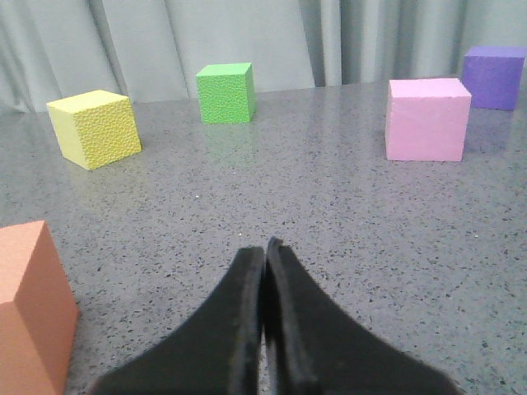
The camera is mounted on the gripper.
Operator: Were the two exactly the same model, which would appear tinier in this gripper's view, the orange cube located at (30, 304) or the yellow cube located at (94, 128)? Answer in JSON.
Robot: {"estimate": "the yellow cube"}
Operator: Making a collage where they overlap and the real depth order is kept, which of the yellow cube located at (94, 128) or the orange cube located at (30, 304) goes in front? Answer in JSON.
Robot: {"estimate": "the orange cube"}
